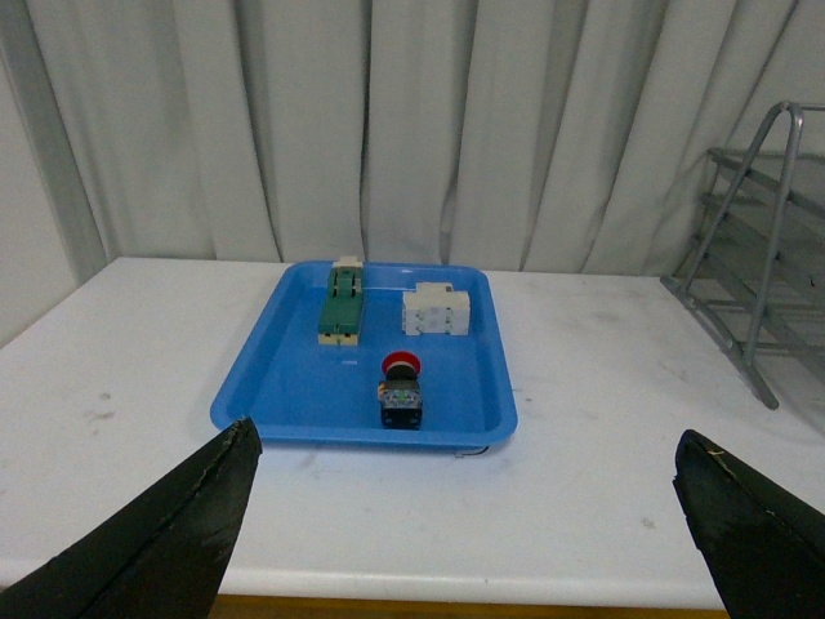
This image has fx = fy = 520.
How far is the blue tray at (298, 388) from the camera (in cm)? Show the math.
Real size ≈ 26.1 cm
Opposite edges: (244, 347), (505, 362)
Size in the image = √((505 - 244)² + (362 - 347)²) = 261 px
Depth = focal length · real size / size in the image = 520 · 26.1 / 261 = 52.0 cm
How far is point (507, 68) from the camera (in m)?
0.580
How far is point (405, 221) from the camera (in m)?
0.692
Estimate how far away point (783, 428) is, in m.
0.482
